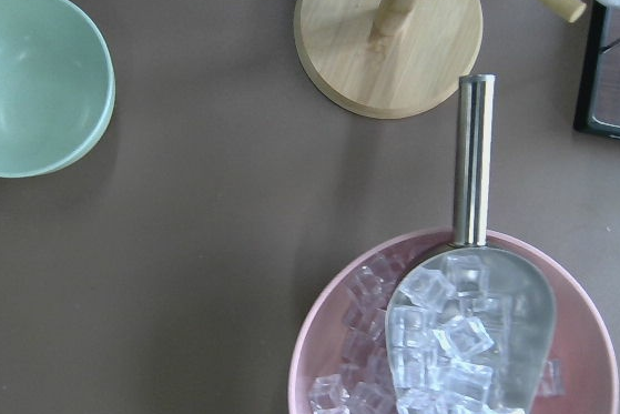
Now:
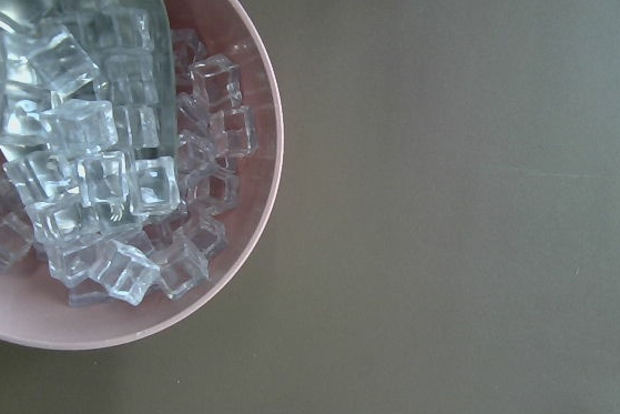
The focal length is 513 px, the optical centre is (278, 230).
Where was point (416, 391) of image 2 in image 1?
out of view
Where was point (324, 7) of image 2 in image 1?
[588, 267]
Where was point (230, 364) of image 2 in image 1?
out of view
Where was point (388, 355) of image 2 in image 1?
out of view
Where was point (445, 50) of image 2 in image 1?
out of view
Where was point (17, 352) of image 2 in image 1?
out of view
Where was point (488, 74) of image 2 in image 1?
out of view
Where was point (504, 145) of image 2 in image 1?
out of view
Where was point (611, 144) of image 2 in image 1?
out of view
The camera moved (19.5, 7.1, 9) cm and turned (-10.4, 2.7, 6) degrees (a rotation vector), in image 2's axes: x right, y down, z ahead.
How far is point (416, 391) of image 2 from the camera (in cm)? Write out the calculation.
In image 1: out of view, so can't triangulate
Estimated depth ≈ 36.0 cm
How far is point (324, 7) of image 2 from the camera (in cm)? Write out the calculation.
In image 1: (588, 267)
Lens distortion: small
With the camera's turn undone = (588, 267) rotated by (10.4, -2.7, -6) degrees = (556, 143)
Parallax in x = 556 - 324 = 232 px
Pixels from centre = 556 - 278 = 278 px
Depth = (focal length * move right - pixels from centre * move ahead) / parallax = (513 * 19.5 - 278 * 9) / 232 = (10003.5 - 2502) / 232 = 7501.5 / 232 = 32.3 cm
